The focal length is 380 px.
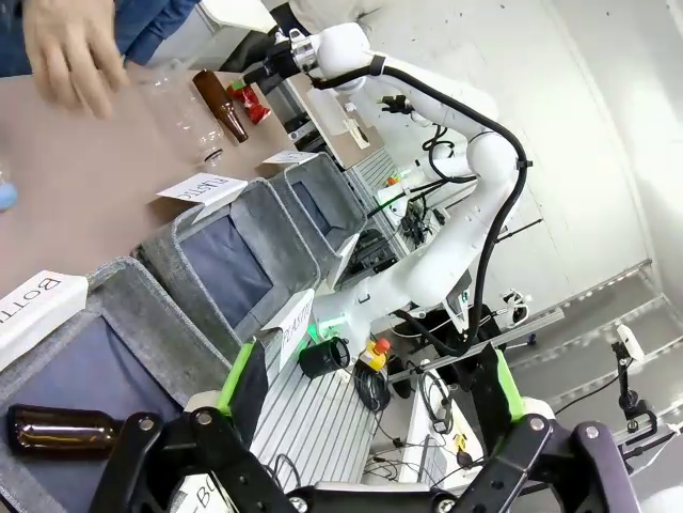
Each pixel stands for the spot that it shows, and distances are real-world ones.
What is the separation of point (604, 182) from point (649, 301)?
1.22 meters

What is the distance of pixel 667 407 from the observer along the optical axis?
201.7 cm

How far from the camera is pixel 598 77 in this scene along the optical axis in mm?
2381

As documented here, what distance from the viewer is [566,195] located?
3026 mm

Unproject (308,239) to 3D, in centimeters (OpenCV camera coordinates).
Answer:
(-8.5, -7.6, 79.8)

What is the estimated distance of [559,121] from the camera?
8.988 feet

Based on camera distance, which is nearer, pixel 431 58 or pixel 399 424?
pixel 399 424

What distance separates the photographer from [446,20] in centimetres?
254.4

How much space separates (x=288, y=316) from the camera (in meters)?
0.60

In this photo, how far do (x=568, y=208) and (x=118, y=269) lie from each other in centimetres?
356.3

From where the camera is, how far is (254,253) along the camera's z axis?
29.01 inches

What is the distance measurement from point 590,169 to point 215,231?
10.968ft

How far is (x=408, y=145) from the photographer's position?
9.690 feet

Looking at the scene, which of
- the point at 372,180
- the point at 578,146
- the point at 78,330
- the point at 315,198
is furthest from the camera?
the point at 578,146

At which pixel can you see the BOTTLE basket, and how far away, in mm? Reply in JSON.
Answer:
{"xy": [139, 310], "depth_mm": 420}

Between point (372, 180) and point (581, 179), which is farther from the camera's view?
point (581, 179)

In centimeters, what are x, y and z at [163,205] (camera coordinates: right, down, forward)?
(-31.3, -11.9, 59.1)

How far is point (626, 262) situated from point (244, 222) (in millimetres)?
3873
